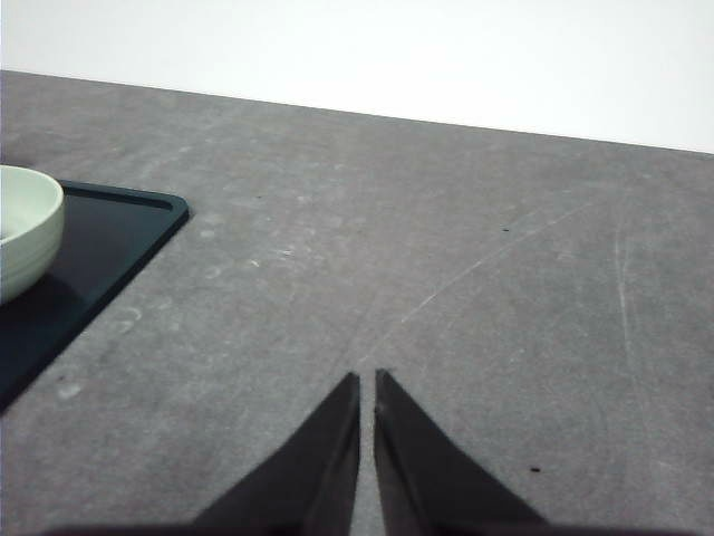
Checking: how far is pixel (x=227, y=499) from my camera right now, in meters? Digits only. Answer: 0.072
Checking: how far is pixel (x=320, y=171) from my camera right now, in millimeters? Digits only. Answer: 527
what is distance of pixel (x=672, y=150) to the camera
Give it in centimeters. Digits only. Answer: 67.4
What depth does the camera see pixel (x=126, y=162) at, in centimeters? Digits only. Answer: 50.5
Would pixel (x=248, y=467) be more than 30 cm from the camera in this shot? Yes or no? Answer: no
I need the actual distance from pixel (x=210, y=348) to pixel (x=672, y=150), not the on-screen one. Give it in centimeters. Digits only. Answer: 65.7
